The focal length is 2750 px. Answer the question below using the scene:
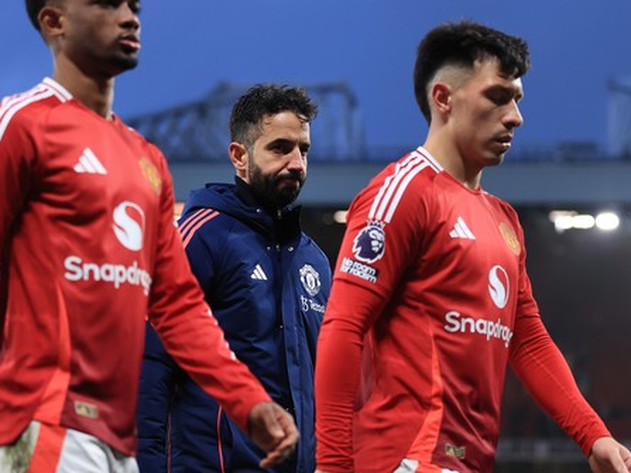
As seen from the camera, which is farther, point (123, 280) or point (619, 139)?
point (619, 139)

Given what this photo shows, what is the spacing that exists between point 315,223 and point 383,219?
4658 centimetres

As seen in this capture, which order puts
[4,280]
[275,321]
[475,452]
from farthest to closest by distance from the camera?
[275,321]
[475,452]
[4,280]

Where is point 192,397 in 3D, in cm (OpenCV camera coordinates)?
(-40, 52, 895)

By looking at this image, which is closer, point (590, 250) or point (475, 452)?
point (475, 452)

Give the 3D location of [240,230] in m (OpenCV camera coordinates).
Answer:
(-0.25, -0.02, 9.20)

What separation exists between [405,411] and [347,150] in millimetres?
45360

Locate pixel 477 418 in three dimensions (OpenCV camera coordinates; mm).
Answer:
(424, 476, 7206)

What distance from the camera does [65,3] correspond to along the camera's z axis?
6267mm

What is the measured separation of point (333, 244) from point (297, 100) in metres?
44.6

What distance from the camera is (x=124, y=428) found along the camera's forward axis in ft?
19.6

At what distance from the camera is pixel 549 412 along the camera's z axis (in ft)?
26.6

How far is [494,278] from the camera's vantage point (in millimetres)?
7444

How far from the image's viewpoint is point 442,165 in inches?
300

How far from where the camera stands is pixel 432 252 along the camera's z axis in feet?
23.9

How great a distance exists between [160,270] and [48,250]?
0.62m

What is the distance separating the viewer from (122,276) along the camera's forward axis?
6.01 metres

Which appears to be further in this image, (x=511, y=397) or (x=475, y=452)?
(x=511, y=397)

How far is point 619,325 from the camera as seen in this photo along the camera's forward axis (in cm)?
5247

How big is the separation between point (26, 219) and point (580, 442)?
262 centimetres

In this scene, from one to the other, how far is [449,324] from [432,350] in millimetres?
100

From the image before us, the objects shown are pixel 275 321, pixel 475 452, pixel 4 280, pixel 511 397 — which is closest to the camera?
pixel 4 280

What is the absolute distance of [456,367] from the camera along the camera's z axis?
7158mm
